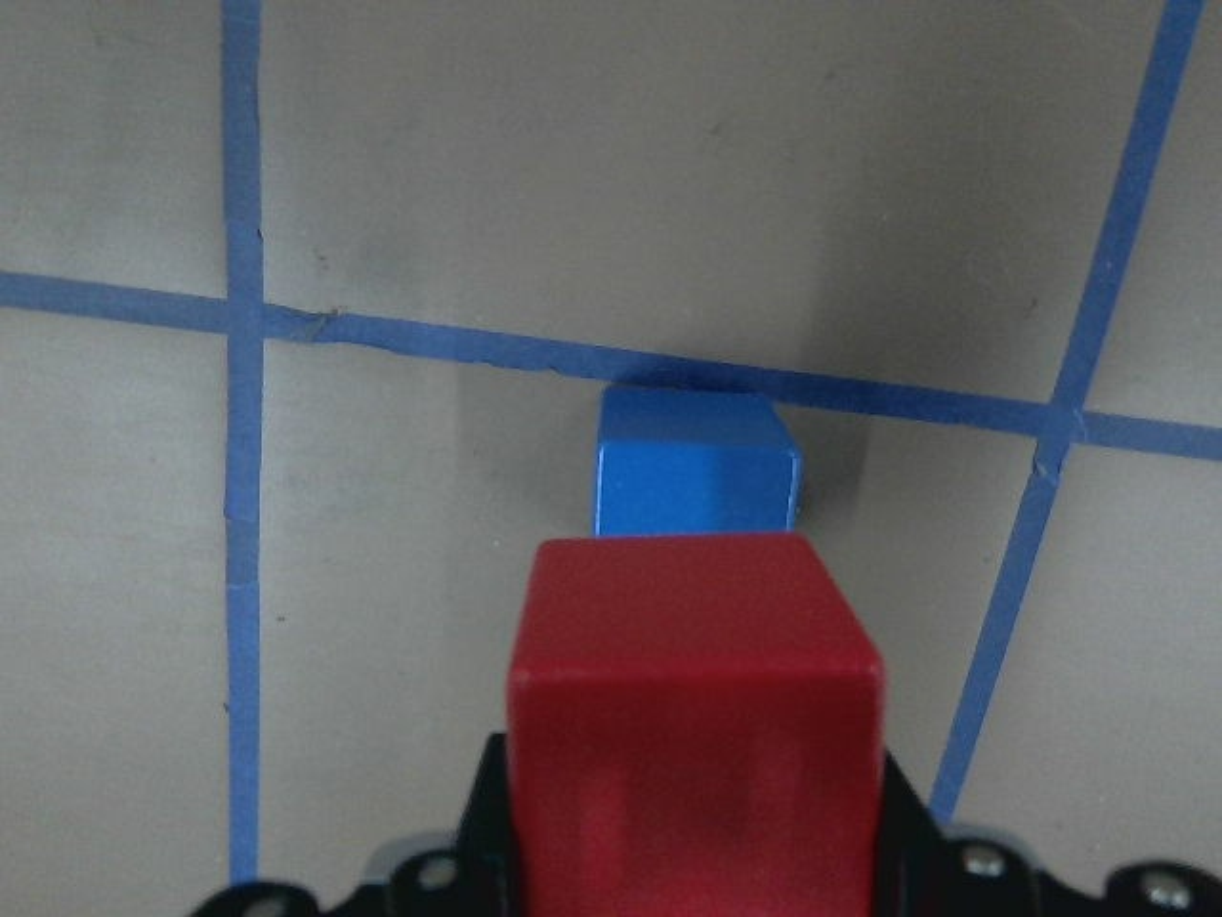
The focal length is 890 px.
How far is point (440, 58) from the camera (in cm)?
22.6
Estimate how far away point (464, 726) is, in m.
0.29
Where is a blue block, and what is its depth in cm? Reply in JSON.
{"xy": [694, 463], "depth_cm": 21.2}
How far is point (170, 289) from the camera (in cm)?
24.6
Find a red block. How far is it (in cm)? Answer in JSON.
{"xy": [697, 673], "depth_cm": 11.6}
